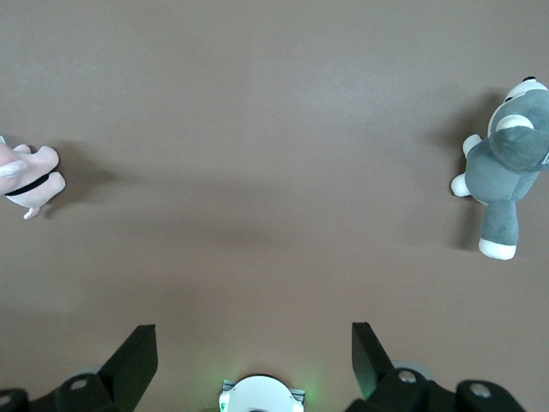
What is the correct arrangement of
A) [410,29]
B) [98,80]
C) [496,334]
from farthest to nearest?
1. [496,334]
2. [98,80]
3. [410,29]

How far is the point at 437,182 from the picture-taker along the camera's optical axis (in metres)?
0.61

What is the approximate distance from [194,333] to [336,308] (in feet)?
1.01

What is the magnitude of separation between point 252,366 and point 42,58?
0.73 meters

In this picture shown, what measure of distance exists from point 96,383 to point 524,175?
61.1cm

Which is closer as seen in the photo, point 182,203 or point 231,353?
point 182,203

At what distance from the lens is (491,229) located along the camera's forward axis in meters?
0.54

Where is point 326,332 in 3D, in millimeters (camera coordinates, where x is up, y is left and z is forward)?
(-262, -104, 693)

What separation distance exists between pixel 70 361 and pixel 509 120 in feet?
3.15

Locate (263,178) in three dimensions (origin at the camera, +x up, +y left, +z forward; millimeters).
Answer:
(55, 24, 628)

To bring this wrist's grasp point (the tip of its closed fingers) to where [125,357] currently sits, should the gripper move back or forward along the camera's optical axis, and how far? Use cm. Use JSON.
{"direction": "back", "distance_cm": 4.4}

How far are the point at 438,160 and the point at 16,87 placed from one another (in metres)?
0.79

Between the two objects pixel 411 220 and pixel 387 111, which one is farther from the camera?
pixel 411 220

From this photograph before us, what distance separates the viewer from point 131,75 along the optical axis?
1.964 ft

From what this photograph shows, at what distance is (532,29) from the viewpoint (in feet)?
1.80

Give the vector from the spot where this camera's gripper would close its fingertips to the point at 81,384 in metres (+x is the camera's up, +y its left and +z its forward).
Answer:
(0.005, 0.050, -0.061)

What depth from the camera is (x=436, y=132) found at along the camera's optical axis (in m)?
0.59

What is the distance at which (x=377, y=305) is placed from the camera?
67.3 cm

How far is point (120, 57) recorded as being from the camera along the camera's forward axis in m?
0.59

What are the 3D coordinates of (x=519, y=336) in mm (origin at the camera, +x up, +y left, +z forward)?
(-262, -494, 669)

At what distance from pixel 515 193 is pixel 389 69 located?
0.955 ft

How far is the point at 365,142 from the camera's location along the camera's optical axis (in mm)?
605

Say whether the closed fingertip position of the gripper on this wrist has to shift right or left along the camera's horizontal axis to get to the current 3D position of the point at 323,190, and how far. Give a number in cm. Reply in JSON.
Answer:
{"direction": "right", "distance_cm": 10.0}

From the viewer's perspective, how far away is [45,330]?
72.8 cm

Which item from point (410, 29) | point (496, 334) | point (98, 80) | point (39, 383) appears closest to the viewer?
point (410, 29)

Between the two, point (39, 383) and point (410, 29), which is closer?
point (410, 29)

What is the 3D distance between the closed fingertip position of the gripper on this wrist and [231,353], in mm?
615
